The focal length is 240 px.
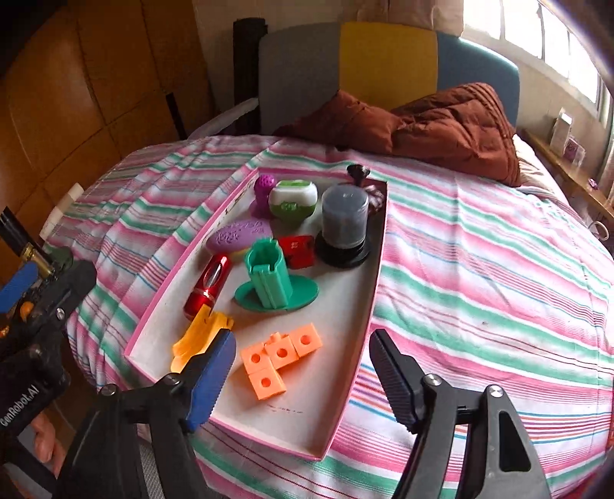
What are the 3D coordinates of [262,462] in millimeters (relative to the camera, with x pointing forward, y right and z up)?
(131, -30, -146)

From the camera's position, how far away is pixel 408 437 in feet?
0.431

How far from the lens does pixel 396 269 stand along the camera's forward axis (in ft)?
0.740

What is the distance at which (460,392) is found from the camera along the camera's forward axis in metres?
0.061

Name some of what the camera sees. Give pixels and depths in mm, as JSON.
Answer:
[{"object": "brown quilt", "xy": [441, 127], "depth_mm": 321}, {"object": "red cylinder", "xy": [207, 286], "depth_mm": 206}, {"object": "dark jar", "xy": [344, 223], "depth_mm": 198}, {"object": "green-white case", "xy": [294, 200], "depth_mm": 235}, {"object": "red block", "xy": [297, 250], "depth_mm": 231}]

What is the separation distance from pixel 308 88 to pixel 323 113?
612 mm

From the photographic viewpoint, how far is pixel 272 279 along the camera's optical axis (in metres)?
0.171

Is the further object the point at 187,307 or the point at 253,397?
the point at 187,307

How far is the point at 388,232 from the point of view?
25.4 centimetres

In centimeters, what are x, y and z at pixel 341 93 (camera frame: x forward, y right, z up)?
(33.3, 7.1, 31.3)

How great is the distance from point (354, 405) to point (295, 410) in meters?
0.045

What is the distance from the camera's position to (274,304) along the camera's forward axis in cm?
19.9

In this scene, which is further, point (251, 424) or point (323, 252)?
point (323, 252)

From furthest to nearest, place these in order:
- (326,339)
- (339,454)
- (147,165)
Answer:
(147,165)
(326,339)
(339,454)

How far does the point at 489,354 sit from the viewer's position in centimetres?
16.3

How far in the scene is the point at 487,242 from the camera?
247 millimetres

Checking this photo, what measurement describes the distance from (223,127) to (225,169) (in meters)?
0.509

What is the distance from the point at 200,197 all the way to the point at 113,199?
308 mm
